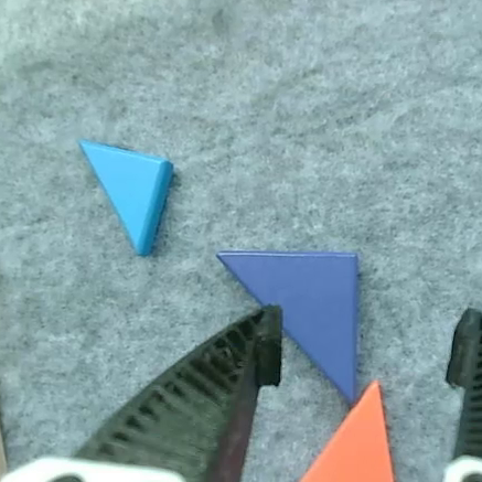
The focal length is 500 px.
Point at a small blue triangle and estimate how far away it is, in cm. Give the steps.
Position in the image: (136, 179)
Edge pixels: (110, 199), (172, 166)
Span in the image = √((172 - 110)² + (199 - 166)²) = 70 px
Real span ≈ 2.4 cm
Depth = focal length · real span / span in the image = 500 · 2.4 / 70 = 17.1 cm
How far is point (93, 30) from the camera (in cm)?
19.2
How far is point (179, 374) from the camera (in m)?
0.10
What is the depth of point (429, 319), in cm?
16.4
